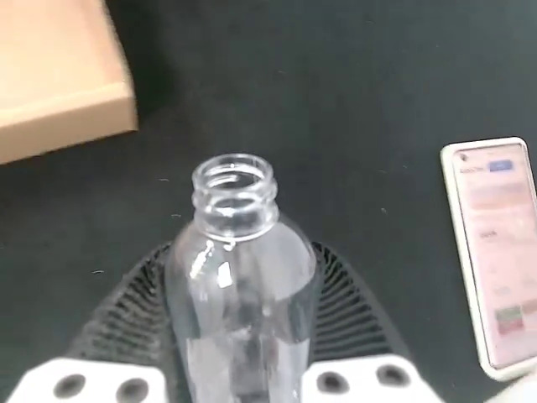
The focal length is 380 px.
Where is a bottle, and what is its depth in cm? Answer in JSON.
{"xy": [239, 278], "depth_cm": 10.2}
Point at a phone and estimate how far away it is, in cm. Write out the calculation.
Position in the image: (495, 253)
Edges: (481, 140), (526, 372)
Size in the image = √((526 − 481)² + (372 − 140)²) = 236 px
True size ≈ 16.5 cm
Distance from the camera = focal length × true size / size in the image = 380 × 16.5 / 236 = 26.6 cm
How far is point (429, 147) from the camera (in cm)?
26.5
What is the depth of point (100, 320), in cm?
8.9
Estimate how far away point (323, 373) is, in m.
0.078
